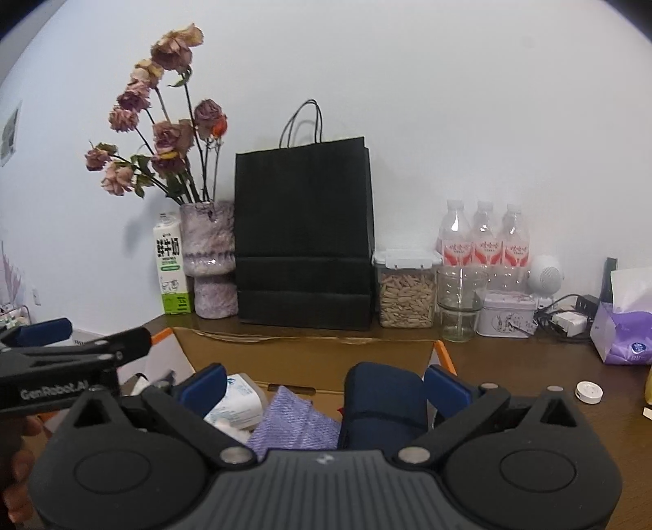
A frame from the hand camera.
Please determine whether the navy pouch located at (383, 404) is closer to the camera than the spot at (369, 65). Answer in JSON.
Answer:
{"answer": true}
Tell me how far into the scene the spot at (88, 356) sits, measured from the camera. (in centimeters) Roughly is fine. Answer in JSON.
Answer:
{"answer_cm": 11}
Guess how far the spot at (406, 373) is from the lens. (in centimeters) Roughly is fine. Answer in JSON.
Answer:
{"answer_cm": 26}
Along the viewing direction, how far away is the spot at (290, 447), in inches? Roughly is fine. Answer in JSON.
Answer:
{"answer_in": 7}
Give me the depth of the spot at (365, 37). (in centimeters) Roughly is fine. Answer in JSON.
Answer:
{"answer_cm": 47}
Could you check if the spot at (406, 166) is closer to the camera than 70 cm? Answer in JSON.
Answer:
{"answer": true}
